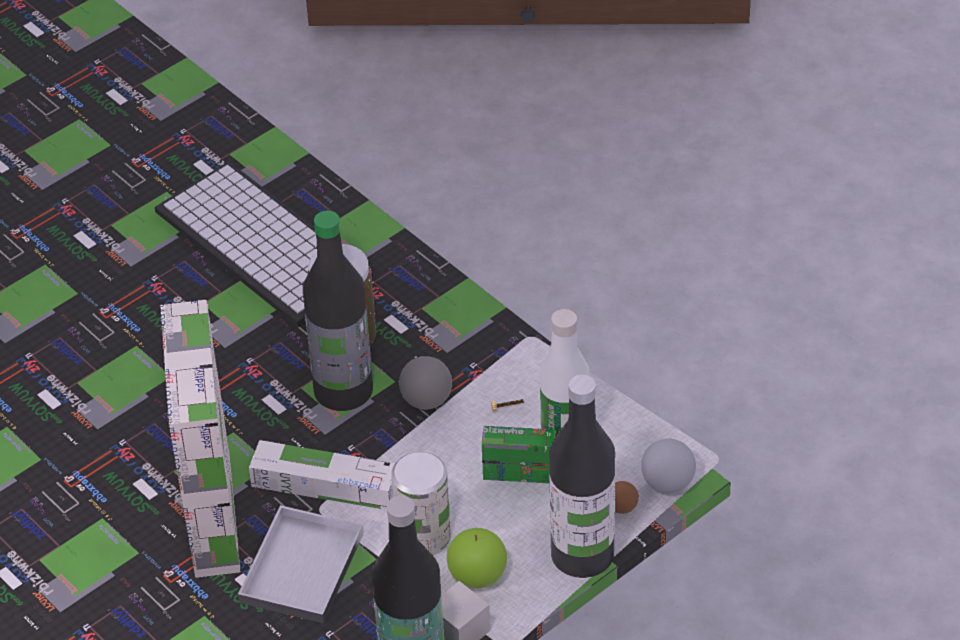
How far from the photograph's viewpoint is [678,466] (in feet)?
10.637

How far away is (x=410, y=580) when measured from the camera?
2.945 meters

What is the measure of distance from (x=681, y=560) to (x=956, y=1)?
4.769ft

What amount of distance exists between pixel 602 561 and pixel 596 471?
0.169 meters

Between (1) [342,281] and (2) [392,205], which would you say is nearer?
(1) [342,281]

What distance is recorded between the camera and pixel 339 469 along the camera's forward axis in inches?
129.09

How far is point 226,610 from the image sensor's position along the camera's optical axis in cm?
318.5

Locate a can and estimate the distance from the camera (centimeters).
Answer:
[427,496], 314.9 centimeters

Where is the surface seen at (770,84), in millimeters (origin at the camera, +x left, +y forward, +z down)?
(-533, 4940, -432)

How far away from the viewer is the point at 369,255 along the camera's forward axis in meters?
3.586

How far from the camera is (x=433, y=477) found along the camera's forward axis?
3.157 meters

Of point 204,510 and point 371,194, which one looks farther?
point 371,194

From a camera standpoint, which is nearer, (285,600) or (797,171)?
(285,600)

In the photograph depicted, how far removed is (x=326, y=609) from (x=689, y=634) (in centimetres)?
105.4

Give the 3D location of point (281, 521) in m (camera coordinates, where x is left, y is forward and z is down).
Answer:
(0.241, 3.271, 0.245)

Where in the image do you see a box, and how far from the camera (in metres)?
(199, 438), 3.041 metres

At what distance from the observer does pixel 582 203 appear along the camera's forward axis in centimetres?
473.9

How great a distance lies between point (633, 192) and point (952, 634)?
107.5 centimetres

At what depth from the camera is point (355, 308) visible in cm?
327.7
